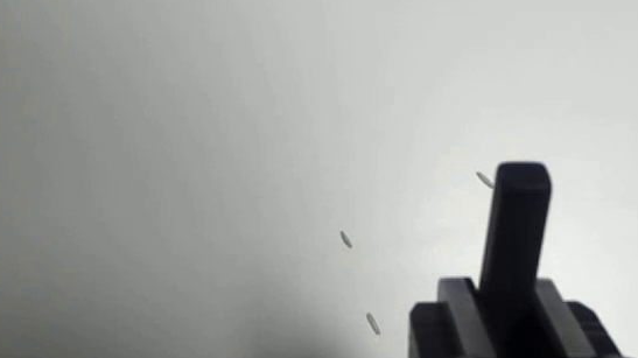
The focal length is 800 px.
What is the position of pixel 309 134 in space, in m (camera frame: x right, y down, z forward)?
(-0.003, -0.015, 0.288)

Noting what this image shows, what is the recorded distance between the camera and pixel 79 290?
0.894 ft

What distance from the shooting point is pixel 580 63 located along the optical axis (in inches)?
11.70

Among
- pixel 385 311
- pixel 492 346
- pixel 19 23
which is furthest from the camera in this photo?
pixel 19 23

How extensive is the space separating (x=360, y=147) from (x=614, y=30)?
0.11 metres

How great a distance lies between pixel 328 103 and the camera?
0.29 meters

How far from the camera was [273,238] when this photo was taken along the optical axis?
27.8 centimetres

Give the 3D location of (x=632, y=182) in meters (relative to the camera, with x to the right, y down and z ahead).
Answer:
(0.114, 0.001, 0.287)

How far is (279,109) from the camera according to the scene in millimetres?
289

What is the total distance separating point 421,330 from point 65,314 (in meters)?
0.16

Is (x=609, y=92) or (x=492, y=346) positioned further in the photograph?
(x=609, y=92)

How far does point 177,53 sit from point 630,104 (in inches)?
6.55

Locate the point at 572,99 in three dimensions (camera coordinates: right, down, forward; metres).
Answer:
(0.093, -0.029, 0.294)

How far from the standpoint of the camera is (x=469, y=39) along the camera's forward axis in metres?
0.30

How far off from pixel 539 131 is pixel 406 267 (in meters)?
0.07

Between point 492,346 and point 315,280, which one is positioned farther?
point 315,280

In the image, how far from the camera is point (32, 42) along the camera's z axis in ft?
0.96

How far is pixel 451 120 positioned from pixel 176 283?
0.11 metres

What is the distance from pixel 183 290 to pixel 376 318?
67 mm

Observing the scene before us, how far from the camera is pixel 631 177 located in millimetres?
288

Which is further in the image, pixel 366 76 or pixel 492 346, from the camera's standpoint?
pixel 366 76

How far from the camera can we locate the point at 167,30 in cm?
29.5

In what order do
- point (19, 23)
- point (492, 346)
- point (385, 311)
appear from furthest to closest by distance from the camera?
point (19, 23)
point (385, 311)
point (492, 346)
